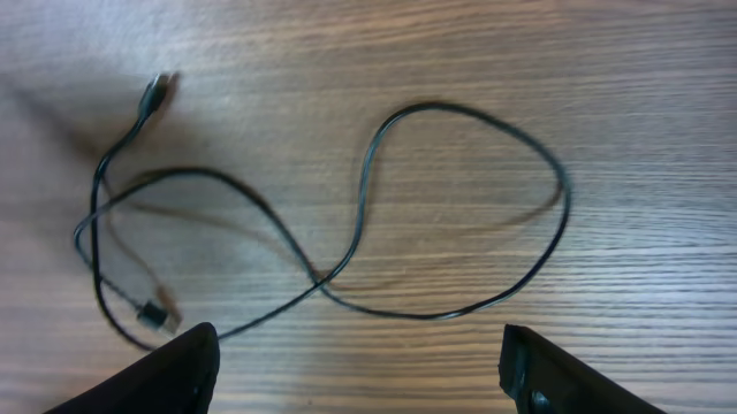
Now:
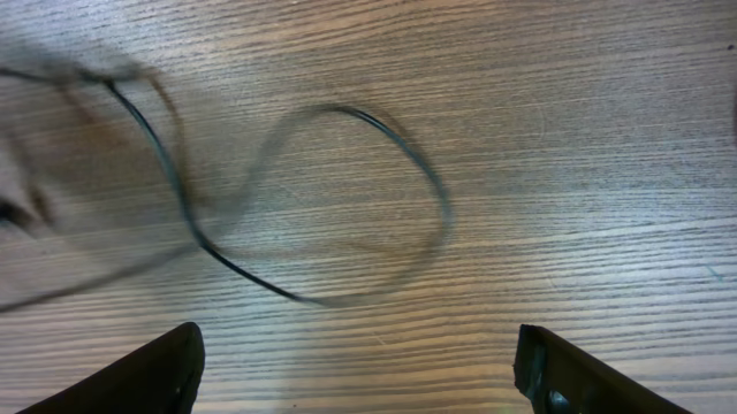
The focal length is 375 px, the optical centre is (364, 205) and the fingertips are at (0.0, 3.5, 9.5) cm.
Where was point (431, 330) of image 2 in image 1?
[456, 337]
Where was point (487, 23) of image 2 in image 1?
[549, 31]
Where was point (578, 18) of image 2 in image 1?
[643, 32]
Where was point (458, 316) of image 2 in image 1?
[485, 325]
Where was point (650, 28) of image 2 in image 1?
[715, 46]
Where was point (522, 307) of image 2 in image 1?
[551, 320]
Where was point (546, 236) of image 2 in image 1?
[584, 250]
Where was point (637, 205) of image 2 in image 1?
[682, 225]
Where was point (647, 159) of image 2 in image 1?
[698, 179]
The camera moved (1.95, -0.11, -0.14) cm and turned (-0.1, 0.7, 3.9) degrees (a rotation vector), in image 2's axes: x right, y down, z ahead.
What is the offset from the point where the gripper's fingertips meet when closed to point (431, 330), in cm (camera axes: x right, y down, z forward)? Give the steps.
Match in image 1: (456, 337)
Lens distortion: small
With the camera's turn undone = (456, 337) rotated by (0.1, -0.7, -3.9) degrees = (460, 329)
Disparity in x = 460 − 431 = 29 px
Pixels from centre = 460 − 364 = 96 px
Depth = (focal length × move right − pixels from centre × move ahead) ÷ disparity = (375 × 1.95 − 96 × (-0.14)) ÷ 29 = (731.25 − (-13.44)) ÷ 29 = 744.69 ÷ 29 = 25.7 cm
Right of the camera = (x − centre x) × depth ÷ focal length = (431 − 364) × 25.7 ÷ 375 = 4.6 cm
Down from the camera = (y − centre y) × depth ÷ focal length = (330 − 205) × 25.7 ÷ 375 = 8.6 cm
Offset = (right, down, depth) − fingertips = (4.6, 8.6, 25.7) − (0.0, 3.5, 9.5) = (4.6, 5.1, 16.2) cm
Would the fingertips close on that exact spot? no
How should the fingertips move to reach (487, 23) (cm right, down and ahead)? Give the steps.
Match in image 1: (549, 31)
Lens distortion: small
With the camera's turn undone = (549, 31) rotated by (0.1, -0.7, -3.9) degrees = (531, 19)
Disparity in x = 531 − 487 = 44 px
Pixels from centre = 531 − 364 = 167 px
Depth = (focal length × move right − pixels from centre × move ahead) ÷ disparity = (375 × 1.95 − 167 × (-0.14)) ÷ 44 = (731.25 − (-23.38)) ÷ 44 = 754.63 ÷ 44 = 17.2 cm
Right of the camera = (x − centre x) × depth ÷ focal length = (487 − 364) × 17.2 ÷ 375 = 5.6 cm
Down from the camera = (y − centre y) × depth ÷ focal length = (23 − 205) × 17.2 ÷ 375 = -8.3 cm
Offset = (right, down, depth) − fingertips = (5.6, -8.3, 17.2) − (0.0, 3.5, 9.5) = (5.6, -11.8, 7.7) cm
Would the fingertips close on that exact spot? no
